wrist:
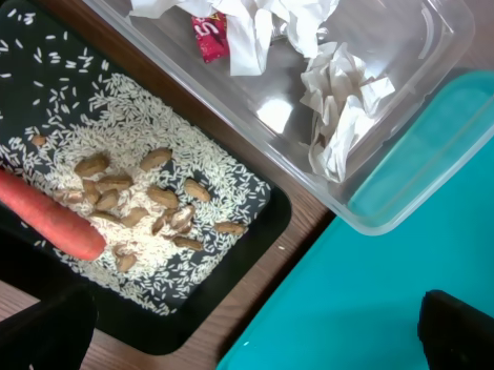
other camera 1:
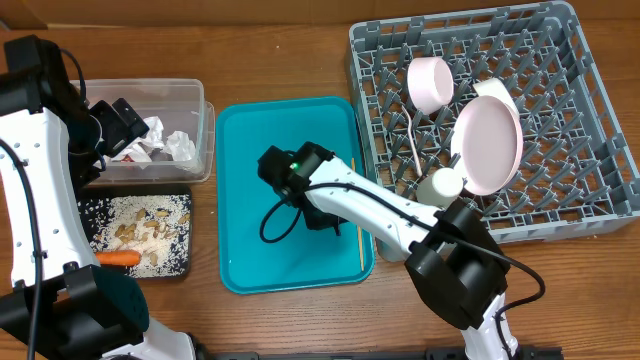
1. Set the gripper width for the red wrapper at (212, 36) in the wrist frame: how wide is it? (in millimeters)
20 mm
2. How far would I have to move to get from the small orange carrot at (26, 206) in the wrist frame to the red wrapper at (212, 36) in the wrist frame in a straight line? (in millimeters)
192 mm
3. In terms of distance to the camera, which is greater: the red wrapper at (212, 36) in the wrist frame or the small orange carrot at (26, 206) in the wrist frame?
the small orange carrot
